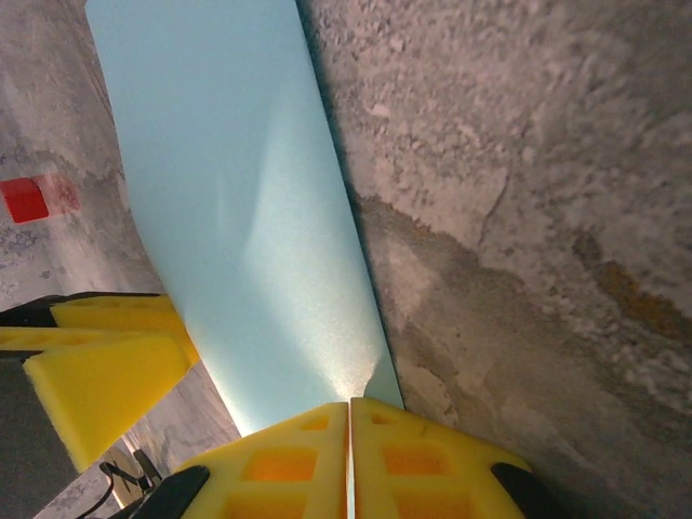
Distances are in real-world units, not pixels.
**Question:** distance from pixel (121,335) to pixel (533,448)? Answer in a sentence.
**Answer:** That's roughly 4.6 in.

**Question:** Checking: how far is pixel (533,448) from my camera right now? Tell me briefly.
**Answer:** About 2.4 in from the camera.

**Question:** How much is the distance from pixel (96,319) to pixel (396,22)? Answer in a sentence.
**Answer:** It's about 6.1 in.

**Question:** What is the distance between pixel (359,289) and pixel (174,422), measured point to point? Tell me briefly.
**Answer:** approx 10.0 in

